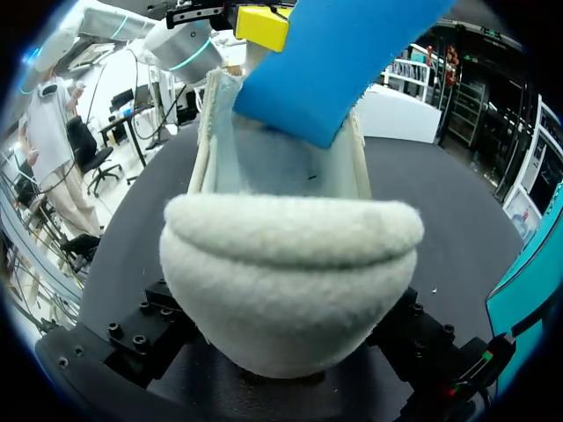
Pixel x=127, y=171 further away than pixel x=416, y=90? (yes/no)
no
Pixel x=189, y=179 further away than pixel x=422, y=133? (yes/no)
no
Pixel x=413, y=76 further away than pixel x=390, y=124? (yes/no)
yes
Need depth of pixel x=426, y=140 from the camera.
35.6 cm
Estimate, in the real 3D scene, the distance from pixel x=422, y=133 to pixel x=426, y=140.
3.0 cm
If I drew a straight line from pixel x=390, y=124 to pixel x=127, y=171, how long would it be?
278.1 cm
